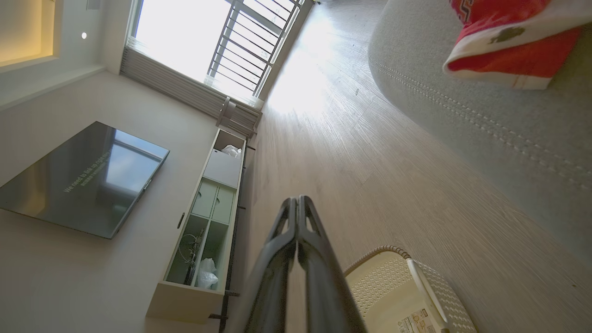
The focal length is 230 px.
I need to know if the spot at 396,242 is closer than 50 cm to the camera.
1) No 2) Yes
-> 1
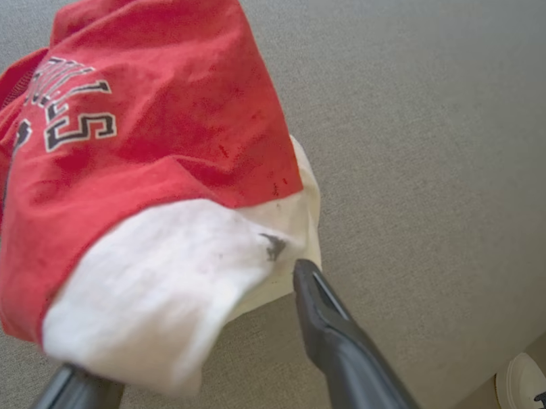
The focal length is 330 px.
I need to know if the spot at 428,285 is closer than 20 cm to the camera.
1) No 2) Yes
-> 1
